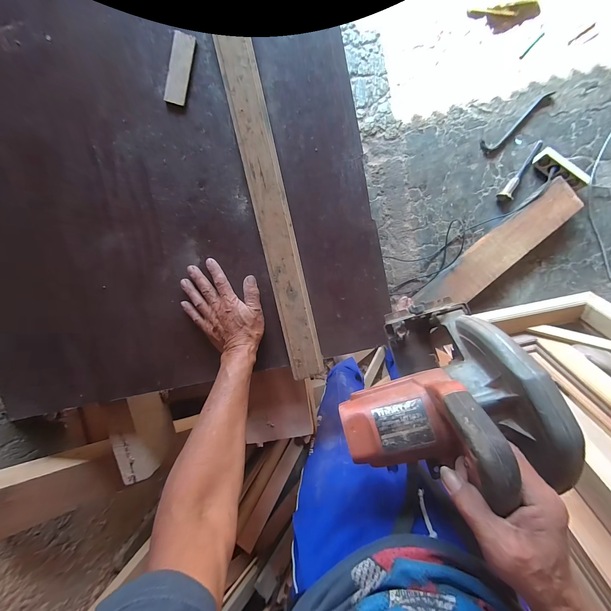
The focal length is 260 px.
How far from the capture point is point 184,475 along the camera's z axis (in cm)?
28.6

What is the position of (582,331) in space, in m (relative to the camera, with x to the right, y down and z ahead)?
(1.089, 0.101, 1.018)

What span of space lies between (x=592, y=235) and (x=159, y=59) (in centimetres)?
149.7

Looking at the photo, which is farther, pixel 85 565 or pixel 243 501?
pixel 243 501

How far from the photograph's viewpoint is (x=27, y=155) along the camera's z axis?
1.469 feet

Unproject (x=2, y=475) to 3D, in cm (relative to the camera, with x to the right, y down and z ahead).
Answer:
(-59.5, 33.3, 50.9)

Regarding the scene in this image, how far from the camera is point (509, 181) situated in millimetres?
1020

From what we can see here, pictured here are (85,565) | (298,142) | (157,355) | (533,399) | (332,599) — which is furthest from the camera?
(85,565)

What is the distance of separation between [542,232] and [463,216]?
0.281 m

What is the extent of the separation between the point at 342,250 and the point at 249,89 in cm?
28.9

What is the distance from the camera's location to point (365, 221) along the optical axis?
1.420ft

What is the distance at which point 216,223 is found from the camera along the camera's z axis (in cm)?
45.1

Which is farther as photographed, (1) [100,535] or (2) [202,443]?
(1) [100,535]

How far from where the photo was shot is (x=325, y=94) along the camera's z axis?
407mm

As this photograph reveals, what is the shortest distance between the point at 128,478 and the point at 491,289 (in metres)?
1.318

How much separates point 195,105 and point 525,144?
3.985 feet

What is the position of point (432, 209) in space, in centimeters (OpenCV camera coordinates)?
(52.4, -39.8, 106.8)

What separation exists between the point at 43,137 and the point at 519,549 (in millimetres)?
826

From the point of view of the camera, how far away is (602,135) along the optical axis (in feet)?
3.149

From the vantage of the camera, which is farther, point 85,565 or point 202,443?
point 85,565

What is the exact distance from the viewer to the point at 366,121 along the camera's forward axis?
3.437ft

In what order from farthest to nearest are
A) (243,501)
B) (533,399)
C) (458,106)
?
(458,106)
(243,501)
(533,399)

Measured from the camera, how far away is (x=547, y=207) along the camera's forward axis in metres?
0.975
